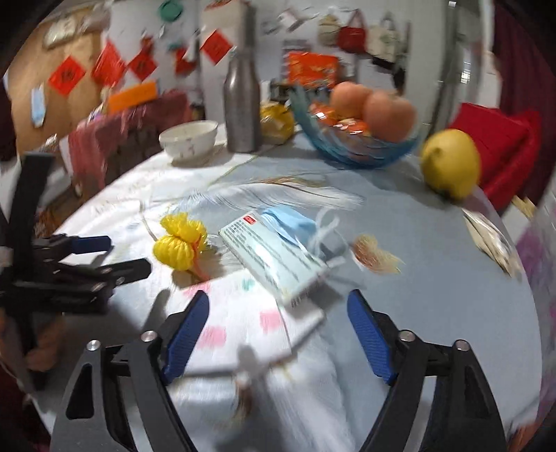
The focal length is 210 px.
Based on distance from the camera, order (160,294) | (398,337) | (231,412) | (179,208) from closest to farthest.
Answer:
(398,337) < (231,412) < (160,294) < (179,208)

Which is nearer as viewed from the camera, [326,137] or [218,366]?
[218,366]

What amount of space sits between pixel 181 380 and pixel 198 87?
3.04 m

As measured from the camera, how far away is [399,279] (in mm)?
182

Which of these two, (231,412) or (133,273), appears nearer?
(231,412)

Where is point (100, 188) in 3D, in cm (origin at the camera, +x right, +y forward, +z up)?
(-123.1, 105.0, 33.3)

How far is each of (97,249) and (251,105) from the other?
1.100ft

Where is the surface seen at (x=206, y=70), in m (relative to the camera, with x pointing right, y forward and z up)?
(-0.820, 1.758, 1.870)

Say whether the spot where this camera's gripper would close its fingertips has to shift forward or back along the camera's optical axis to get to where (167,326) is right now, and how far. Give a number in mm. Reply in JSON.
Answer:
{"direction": "back", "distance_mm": 49}

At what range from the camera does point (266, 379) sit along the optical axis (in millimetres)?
118

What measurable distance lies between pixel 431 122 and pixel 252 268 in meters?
2.17

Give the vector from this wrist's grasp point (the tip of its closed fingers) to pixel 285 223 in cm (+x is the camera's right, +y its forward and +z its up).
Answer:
(0.3, 5.5, 4.9)

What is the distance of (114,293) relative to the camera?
154mm

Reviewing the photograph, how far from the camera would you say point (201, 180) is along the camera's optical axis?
0.30m

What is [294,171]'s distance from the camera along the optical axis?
320mm

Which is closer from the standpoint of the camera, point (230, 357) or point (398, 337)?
point (398, 337)

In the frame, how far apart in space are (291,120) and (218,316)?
0.46 meters

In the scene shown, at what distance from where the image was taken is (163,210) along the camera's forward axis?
0.24m

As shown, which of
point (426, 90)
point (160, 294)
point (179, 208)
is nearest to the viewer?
point (160, 294)

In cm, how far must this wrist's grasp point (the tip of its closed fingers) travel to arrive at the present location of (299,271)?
2.7

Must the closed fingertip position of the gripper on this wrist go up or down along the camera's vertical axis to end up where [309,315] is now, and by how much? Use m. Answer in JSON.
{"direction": "down", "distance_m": 0.023}

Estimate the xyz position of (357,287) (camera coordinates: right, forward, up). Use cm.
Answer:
(6.9, 17.7, -4.4)

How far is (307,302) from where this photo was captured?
16.2 centimetres

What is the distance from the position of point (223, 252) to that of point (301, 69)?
6.374ft

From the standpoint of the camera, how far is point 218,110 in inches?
82.18

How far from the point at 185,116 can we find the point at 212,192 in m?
1.73

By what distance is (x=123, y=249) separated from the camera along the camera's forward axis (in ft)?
0.64
